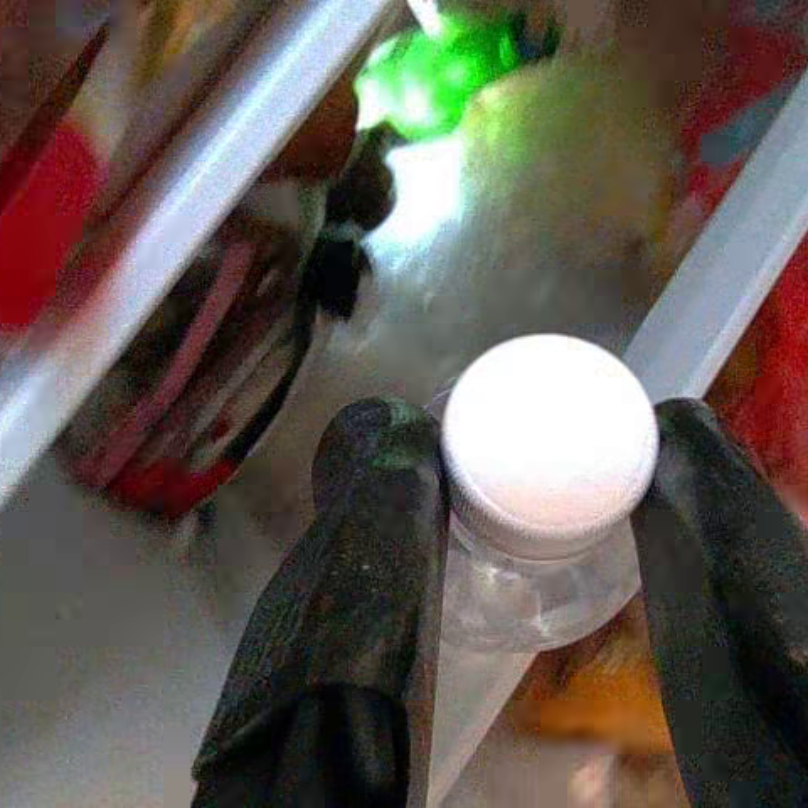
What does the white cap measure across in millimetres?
28 millimeters.

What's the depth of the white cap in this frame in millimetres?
89 millimeters.

